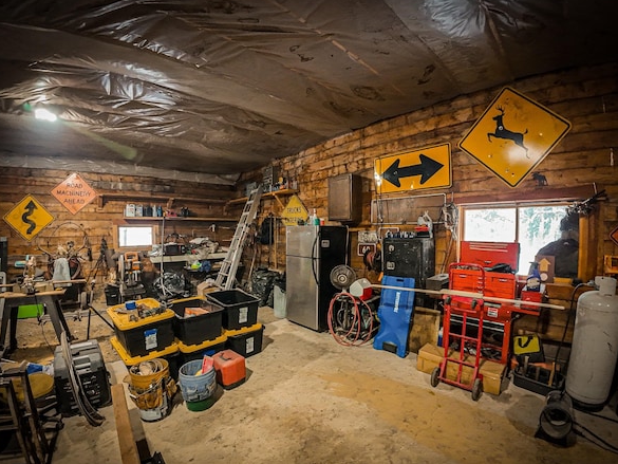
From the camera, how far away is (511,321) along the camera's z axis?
2857mm

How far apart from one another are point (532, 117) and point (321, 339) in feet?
12.0

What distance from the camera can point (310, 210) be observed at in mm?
5488

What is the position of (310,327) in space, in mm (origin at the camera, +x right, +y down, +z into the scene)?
(21, 1503, 4364)

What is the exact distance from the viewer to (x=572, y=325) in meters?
2.69

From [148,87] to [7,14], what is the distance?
1.20 m

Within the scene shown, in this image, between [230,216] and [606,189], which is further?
[230,216]

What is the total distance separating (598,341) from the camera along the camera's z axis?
2254 mm

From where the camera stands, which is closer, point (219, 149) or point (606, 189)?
point (606, 189)

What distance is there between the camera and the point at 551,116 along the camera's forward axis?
2.82 metres

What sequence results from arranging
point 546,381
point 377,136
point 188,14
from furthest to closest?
point 377,136 > point 546,381 > point 188,14

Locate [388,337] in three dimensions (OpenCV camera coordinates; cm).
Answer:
(102, 136, 354)

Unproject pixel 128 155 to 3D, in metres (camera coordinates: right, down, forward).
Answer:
(-3.77, -1.58, 6.01)

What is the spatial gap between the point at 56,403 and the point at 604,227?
5.16 meters

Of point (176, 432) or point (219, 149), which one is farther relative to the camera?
point (219, 149)

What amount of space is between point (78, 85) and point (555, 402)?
5033 millimetres

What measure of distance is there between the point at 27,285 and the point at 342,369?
149 inches

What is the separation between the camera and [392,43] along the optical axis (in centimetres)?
238

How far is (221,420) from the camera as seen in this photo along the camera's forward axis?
7.54ft

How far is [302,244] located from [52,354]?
356cm

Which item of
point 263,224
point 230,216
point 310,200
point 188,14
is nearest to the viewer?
point 188,14

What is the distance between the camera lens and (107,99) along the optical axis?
336cm

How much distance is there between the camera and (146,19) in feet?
6.81
